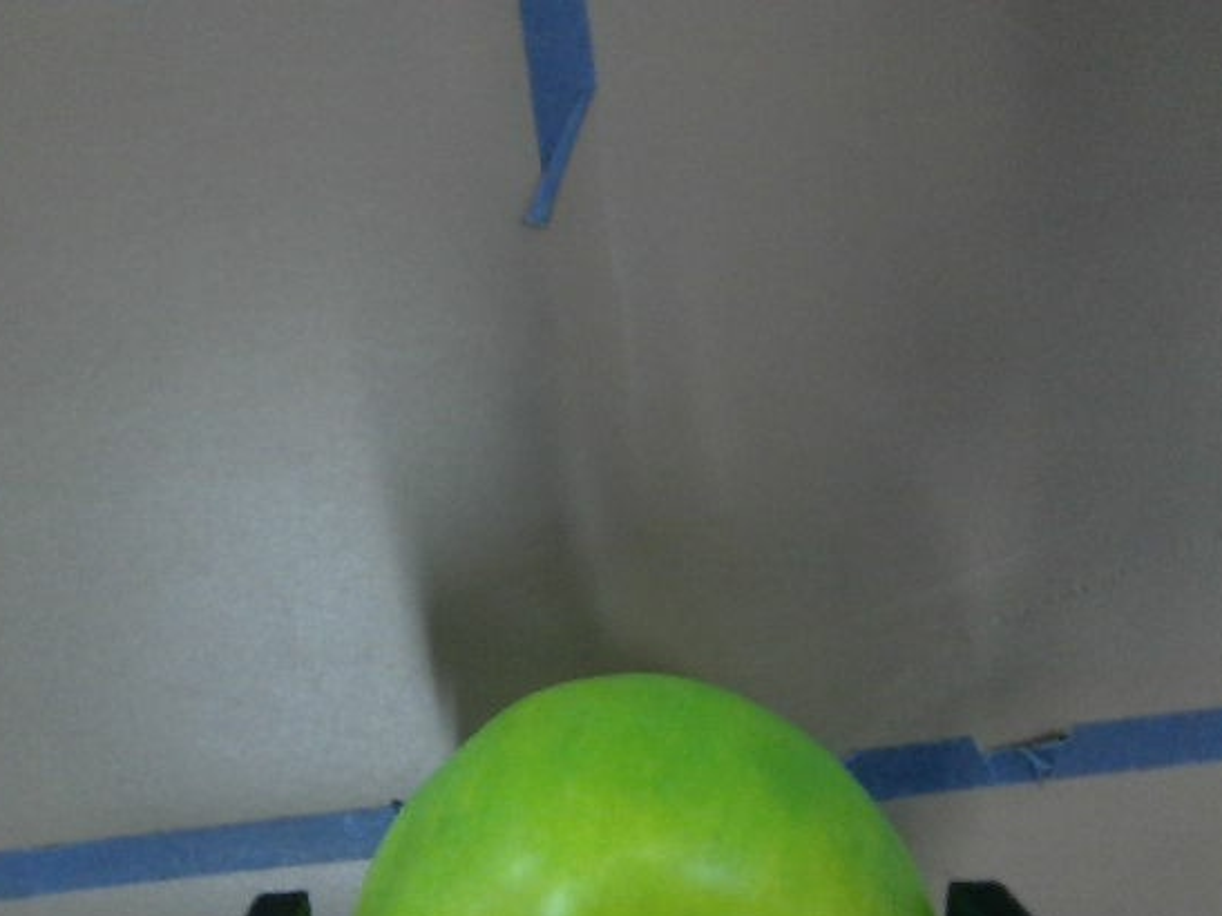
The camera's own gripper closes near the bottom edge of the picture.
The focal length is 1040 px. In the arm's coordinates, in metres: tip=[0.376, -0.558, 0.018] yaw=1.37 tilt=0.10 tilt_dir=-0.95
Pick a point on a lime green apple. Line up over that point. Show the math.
Lime green apple: at (637, 881)
Going straight down, the gripper lands at: (621, 910)
Gap right in the picture ≈ 0.002 m
Gap up in the picture ≈ 0.018 m
Picture right, in the arm's axes = (cos(yaw), sin(yaw)) = (cos(1.37), sin(1.37)) = (0.199, 0.980)
Picture up, in the arm's axes = (-sin(yaw), cos(yaw)) = (-0.980, 0.199)
Move = gap right × picture right + gap up × picture up = 0.002 × (0.199, 0.980) + 0.018 × (-0.980, 0.199) = (-0.017, 0.006) m
Target = tip + move = (0.376, -0.558) + (-0.017, 0.006) = (0.359, -0.552) m
Distance to move = √((-0.017)² + 0.006²) = 0.018 m
Lined up to begin with (within 0.02 m)? 0.018 < 0.02, so yes
